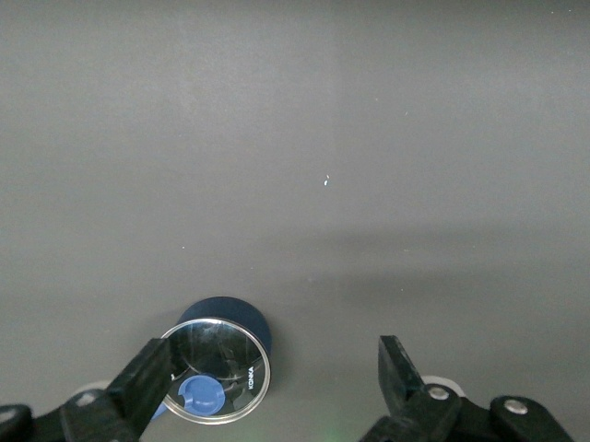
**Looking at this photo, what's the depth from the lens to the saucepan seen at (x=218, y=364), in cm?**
50.3cm

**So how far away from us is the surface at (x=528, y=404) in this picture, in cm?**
9.6cm

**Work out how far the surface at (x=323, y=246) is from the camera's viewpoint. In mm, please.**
550mm

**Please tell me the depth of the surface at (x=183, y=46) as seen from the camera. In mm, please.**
481mm

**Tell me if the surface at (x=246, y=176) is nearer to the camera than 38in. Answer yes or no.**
yes

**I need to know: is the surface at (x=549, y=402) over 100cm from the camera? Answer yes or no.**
no

